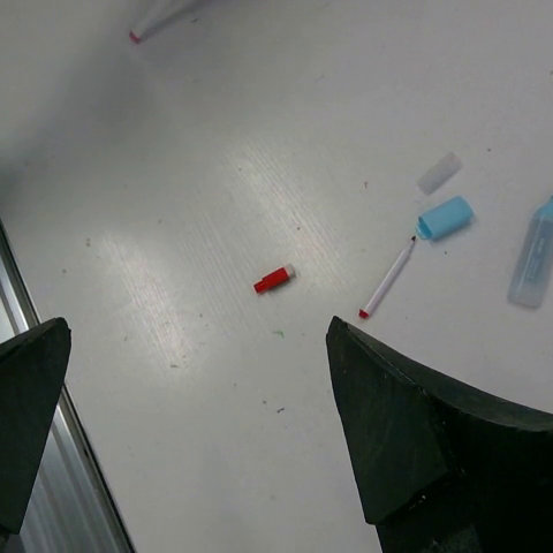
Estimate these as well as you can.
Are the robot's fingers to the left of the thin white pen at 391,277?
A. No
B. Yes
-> B. Yes
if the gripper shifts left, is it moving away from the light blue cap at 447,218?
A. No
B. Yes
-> B. Yes
